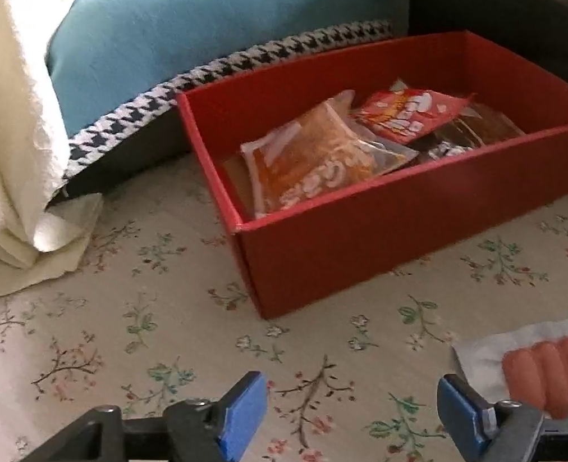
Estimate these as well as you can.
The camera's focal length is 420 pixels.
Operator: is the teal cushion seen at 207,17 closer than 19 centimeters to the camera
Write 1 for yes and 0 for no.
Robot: 0
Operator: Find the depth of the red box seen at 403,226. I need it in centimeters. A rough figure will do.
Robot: 22 centimeters
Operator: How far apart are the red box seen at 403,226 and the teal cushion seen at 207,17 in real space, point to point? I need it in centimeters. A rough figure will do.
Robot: 23 centimeters
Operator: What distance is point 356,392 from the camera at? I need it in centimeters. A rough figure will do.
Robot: 19 centimeters
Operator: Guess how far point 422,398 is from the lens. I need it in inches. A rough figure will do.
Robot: 7 inches
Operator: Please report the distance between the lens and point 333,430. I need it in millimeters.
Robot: 179 millimeters
